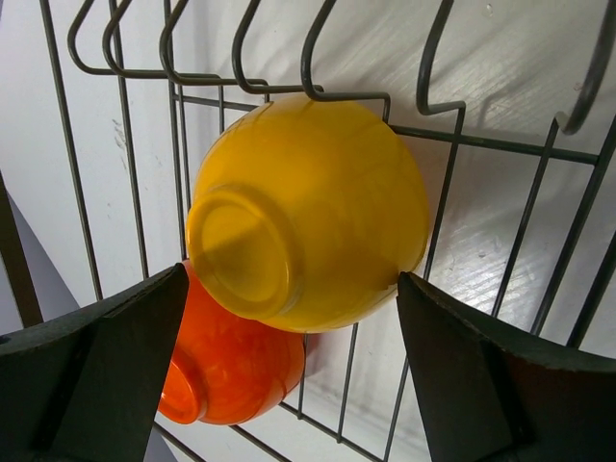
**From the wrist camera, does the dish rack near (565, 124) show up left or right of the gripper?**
right

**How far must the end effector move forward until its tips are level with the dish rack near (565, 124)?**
about 1.7 in

